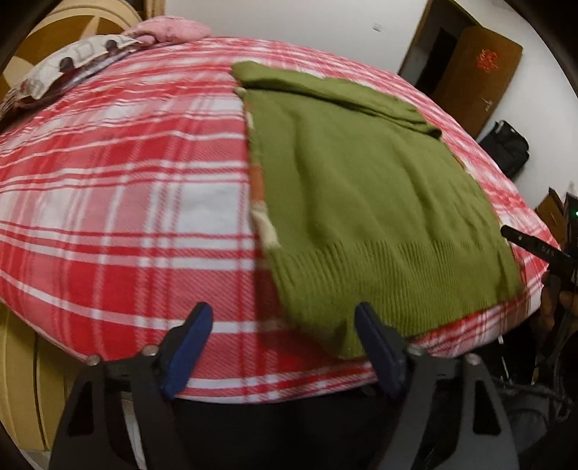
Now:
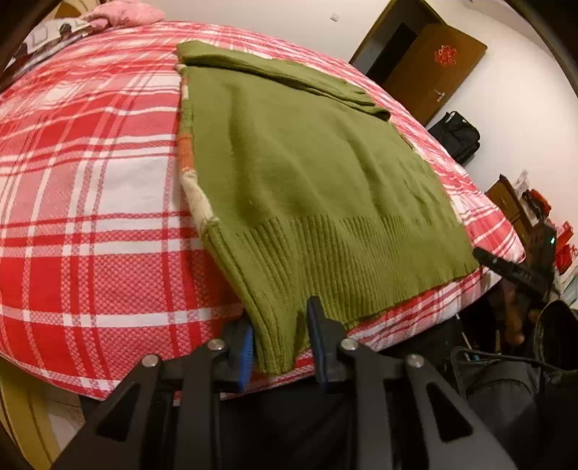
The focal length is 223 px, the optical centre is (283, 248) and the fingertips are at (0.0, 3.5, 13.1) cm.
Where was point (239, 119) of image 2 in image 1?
[303, 147]
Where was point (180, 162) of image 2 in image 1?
[252, 191]
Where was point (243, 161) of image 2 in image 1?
[309, 189]
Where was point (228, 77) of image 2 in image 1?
[288, 101]
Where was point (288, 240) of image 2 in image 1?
[348, 264]
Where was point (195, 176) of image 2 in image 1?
[265, 209]
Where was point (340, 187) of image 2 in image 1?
[395, 213]
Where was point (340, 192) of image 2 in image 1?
[396, 219]
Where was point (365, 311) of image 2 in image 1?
[410, 331]
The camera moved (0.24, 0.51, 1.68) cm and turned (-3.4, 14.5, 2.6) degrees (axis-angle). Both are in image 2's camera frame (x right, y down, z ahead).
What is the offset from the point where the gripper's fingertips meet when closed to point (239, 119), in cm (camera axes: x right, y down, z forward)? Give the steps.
Match in image 1: (303, 147)
Lens distortion: too large to triangulate
Estimated depth ≈ 14.4 cm
Right of the camera ≈ -3.3 cm
Down from the camera ≈ -9.6 cm
Offset = (right, down, depth) - fingertips = (-3.3, -9.6, 14.4) - (0.0, 3.5, 13.1) = (-3.3, -13.1, 1.3) cm
Would the fingertips close on that exact spot? no
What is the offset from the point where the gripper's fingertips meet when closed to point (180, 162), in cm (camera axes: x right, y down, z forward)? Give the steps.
Match in image 1: (252, 191)
Lens distortion: too large to triangulate
Estimated depth ≈ 11.4 cm
Right of the camera ≈ -6.0 cm
Down from the camera ≈ -5.0 cm
Offset = (right, down, depth) - fingertips = (-6.0, -5.0, 11.4) - (0.0, 3.5, 13.1) = (-6.0, -8.5, -1.7) cm
Would the fingertips close on that exact spot? no
